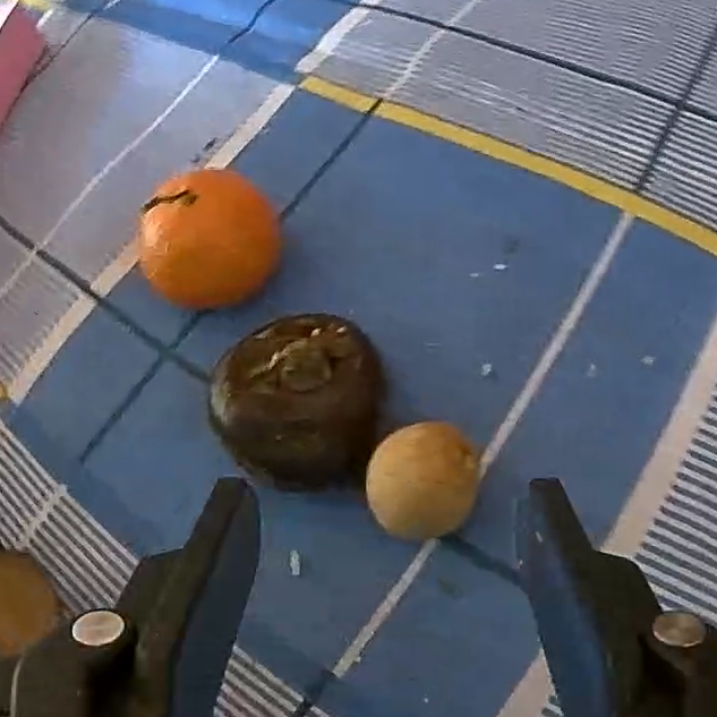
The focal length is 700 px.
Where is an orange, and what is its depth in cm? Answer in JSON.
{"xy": [213, 240], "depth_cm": 18.5}
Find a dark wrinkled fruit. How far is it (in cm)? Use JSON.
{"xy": [298, 411], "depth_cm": 16.1}
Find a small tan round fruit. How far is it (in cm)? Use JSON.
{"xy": [426, 479], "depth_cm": 14.8}
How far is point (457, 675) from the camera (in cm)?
14.2
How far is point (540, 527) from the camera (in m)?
0.107
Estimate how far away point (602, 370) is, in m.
0.174
